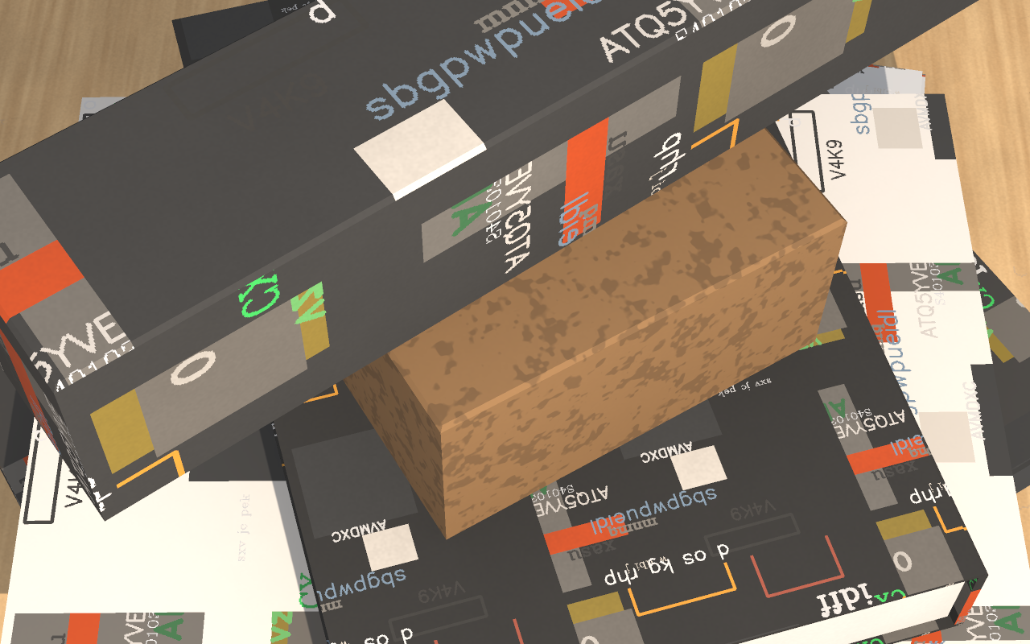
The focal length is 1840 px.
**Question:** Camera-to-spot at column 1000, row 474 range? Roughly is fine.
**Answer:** 371 mm

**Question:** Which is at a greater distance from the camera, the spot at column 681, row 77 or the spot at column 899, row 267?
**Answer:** the spot at column 899, row 267

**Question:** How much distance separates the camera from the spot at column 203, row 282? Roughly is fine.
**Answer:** 267 mm

